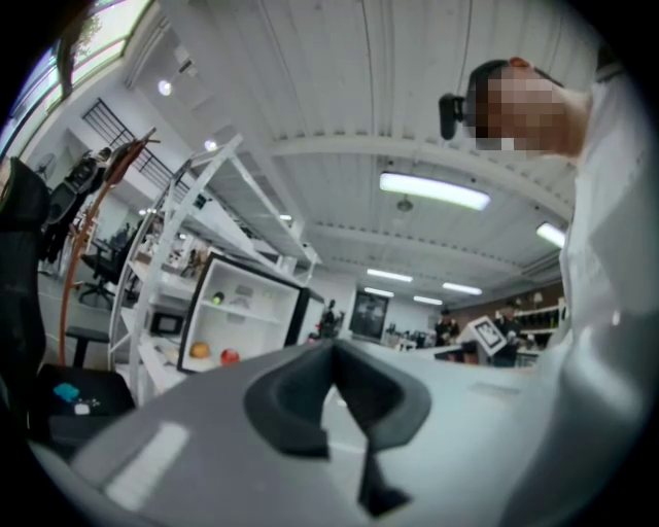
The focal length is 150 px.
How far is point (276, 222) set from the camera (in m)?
1.461

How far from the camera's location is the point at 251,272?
56.7 centimetres

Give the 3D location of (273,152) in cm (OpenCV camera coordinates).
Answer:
(-69.4, -134.4, 158.0)

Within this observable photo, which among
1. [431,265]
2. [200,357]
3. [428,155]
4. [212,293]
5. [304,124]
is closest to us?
[200,357]

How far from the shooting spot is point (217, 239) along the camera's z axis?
3.443ft

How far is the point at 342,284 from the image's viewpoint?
5.711 meters

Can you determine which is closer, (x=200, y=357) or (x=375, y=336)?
(x=200, y=357)

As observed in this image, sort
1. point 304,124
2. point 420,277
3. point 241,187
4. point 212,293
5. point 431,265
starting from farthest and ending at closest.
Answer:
point 420,277 → point 431,265 → point 304,124 → point 241,187 → point 212,293

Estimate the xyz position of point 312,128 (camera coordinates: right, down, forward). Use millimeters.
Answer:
(-199, -1487, 1372)

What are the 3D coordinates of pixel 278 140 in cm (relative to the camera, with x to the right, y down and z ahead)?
(-65.3, -154.5, 158.6)

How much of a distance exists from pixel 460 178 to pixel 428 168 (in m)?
0.421

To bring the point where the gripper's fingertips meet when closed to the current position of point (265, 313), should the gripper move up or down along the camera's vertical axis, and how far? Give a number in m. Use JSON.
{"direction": "down", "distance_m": 0.216}

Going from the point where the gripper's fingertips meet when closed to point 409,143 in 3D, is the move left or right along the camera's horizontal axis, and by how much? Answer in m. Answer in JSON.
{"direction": "right", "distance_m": 0.755}

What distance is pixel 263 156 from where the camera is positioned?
1.580m

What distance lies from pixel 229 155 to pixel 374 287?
223.97 inches

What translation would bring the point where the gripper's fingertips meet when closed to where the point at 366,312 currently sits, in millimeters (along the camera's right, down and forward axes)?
(1338, 1813, 5575)

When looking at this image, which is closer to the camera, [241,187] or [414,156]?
[241,187]

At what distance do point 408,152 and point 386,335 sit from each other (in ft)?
19.266

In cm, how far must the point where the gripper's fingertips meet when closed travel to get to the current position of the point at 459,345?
23.2

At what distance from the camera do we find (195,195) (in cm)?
60.8

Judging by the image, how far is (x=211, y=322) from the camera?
23.72 inches

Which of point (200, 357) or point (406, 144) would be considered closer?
point (200, 357)

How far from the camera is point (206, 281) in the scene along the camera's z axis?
0.460 metres

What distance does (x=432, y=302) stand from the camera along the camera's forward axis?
5.384 metres

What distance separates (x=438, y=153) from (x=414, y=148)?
237 millimetres

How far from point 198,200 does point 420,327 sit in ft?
31.844

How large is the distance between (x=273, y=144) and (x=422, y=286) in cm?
575.7
